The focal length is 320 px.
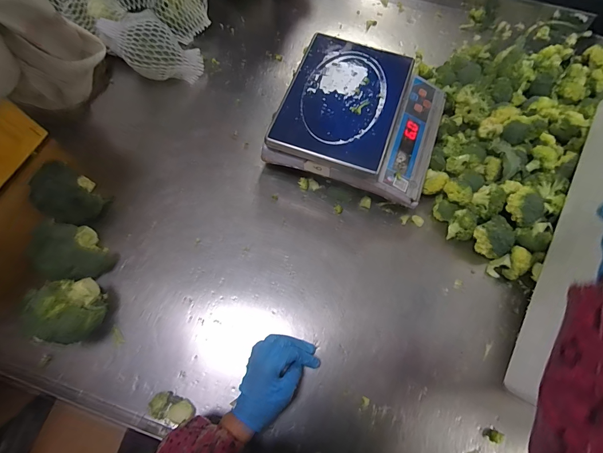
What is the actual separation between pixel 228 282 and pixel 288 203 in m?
0.189

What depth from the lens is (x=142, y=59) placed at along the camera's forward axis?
65.5 cm

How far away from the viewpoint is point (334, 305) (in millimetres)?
567

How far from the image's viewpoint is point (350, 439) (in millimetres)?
492

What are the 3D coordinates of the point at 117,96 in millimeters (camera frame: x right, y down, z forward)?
(-406, -287, 712)

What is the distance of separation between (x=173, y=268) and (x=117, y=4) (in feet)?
1.873

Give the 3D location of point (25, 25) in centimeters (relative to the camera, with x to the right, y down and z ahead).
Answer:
(-33.7, -24.5, 39.5)

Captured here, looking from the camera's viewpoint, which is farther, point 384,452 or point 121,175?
point 121,175

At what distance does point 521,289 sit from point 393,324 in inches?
9.86

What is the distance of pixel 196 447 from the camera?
40.7 centimetres

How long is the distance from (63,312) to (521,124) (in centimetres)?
83.7

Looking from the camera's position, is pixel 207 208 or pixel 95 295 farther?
pixel 207 208

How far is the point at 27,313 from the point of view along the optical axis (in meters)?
0.448

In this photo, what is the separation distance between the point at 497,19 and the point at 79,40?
92.6 cm

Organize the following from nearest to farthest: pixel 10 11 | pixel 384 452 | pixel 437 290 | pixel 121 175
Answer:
pixel 10 11 < pixel 384 452 < pixel 437 290 < pixel 121 175

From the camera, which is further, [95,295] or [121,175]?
[121,175]

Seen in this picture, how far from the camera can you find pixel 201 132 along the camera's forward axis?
0.687m

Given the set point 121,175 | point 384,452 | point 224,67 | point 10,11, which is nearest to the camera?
point 10,11

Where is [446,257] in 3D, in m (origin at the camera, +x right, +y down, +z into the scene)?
(0.275, 0.059, 0.610)

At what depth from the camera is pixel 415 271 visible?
59.2cm

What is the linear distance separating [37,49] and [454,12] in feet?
2.966

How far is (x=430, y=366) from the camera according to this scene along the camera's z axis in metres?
0.540

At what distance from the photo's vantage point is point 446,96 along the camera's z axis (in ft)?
2.256
